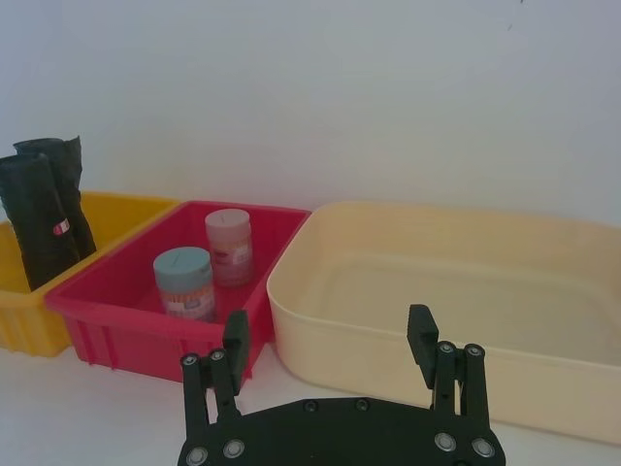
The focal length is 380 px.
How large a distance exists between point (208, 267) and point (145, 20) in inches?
12.97

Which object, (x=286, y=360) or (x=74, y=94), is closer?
(x=286, y=360)

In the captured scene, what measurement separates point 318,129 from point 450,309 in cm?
25.5

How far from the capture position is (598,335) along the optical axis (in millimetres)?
345

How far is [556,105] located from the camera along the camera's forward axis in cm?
37.3

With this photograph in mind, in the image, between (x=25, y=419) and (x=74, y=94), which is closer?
(x=25, y=419)

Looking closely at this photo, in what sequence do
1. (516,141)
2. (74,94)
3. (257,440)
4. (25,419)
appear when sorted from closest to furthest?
1. (257,440)
2. (25,419)
3. (516,141)
4. (74,94)

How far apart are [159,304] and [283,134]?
9.84 inches

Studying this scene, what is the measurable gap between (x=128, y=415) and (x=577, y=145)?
479 mm

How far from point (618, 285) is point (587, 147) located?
145 millimetres

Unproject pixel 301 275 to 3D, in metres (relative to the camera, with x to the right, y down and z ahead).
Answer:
(-0.006, 0.043, 0.394)

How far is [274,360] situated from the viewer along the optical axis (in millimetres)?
333

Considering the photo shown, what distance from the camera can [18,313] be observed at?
0.33 m

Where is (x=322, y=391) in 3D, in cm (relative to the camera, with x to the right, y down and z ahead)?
(1.3, 12.6, 30.3)

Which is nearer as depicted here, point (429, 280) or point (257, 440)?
point (257, 440)

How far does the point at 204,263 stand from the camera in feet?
1.09

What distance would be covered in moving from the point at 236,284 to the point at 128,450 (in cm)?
18.9

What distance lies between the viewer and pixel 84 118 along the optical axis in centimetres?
54.3

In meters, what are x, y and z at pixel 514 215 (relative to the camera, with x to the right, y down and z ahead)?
(0.222, -0.020, 0.406)

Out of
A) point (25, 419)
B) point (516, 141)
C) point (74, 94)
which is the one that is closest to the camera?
point (25, 419)

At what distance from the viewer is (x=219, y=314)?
390 mm

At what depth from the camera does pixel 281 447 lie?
100 mm

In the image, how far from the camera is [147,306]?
40.0 cm
